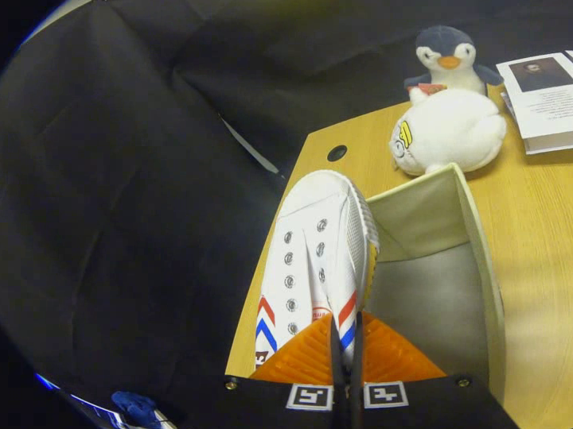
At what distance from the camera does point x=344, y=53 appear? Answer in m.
0.558 meters

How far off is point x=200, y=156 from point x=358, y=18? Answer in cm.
69.1 centimeters

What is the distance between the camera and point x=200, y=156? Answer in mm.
863 millimeters

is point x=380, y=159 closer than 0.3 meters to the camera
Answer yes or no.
no

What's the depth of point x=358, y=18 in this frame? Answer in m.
0.446 meters

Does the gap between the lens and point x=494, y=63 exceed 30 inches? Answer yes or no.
no

